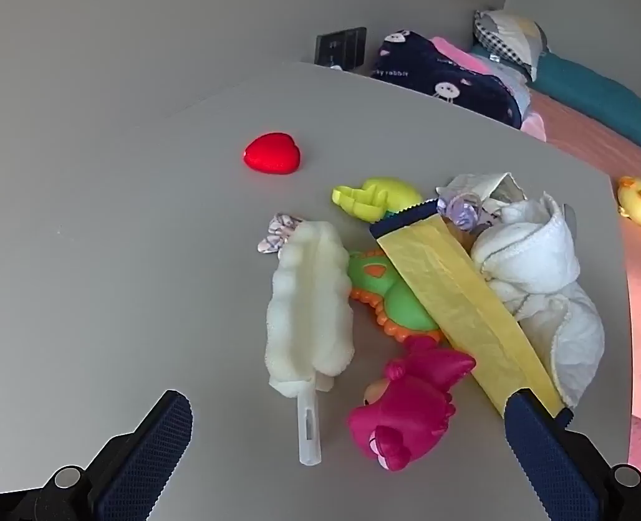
Input: Give me the depth of the spot at (608, 76). Answer in centimeters. Round it.
Output: 204
Input: Of the spot at (127, 86) and the spot at (549, 463), which is a longer way from the camera?
Output: spot at (127, 86)
Input: Which of the spot at (419, 444) and the spot at (534, 5) is at the front, depth-wise?
Output: spot at (419, 444)
Input: What is the direct line distance between the spot at (534, 5) and the spot at (549, 463)? Answer in centimeters. Round it.
Output: 313
Input: Any idea how far the spot at (633, 166) is from the spot at (127, 86)? Answer in centimeters. Round it.
Output: 170
Input: Depth reading at the spot at (633, 166)? Answer in centimeters. Round it.
Output: 116
